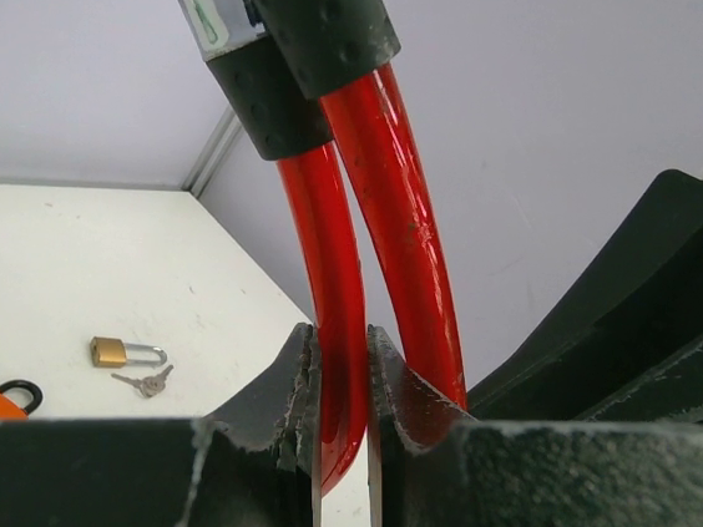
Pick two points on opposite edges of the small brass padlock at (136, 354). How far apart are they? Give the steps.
True span ≈ 7.4 cm
Endpoints: (91, 351), (165, 356)
Span in the image = sqrt((165 - 91)^2 + (356 - 351)^2) = 74 px
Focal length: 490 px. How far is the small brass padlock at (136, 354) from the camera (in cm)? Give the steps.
Distance from the camera = focal length * true span / span in the image = 490 * 7.4 / 74 = 49.0 cm
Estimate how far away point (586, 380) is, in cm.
13.8
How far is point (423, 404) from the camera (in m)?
0.086
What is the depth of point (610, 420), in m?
0.125
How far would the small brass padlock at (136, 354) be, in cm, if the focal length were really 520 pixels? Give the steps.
Distance from the camera = focal length * true span / span in the image = 520 * 7.4 / 74 = 52.0 cm
